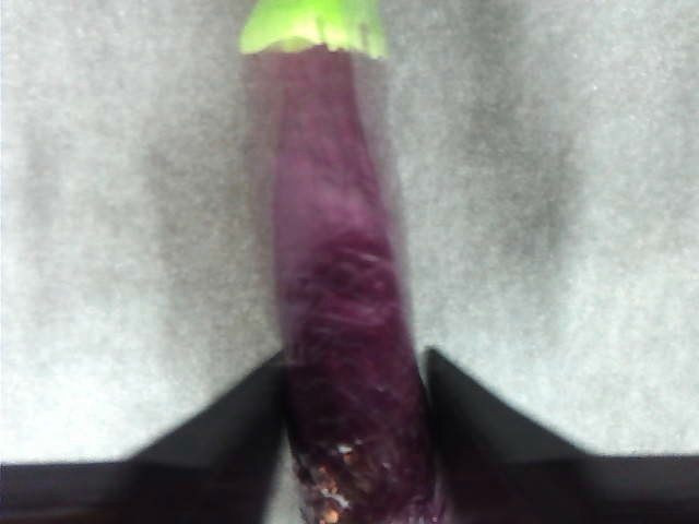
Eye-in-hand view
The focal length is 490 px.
the eggplant seen at (344, 274) camera depth (centimeters) ... 10.4
sensor-to-surface at (3, 440) distance (centimeters) ... 15.1
the surface at (40, 188) depth from viewpoint (centimeters) ... 13.9
estimated depth of the surface at (285, 261) (centimeters) ... 10.9
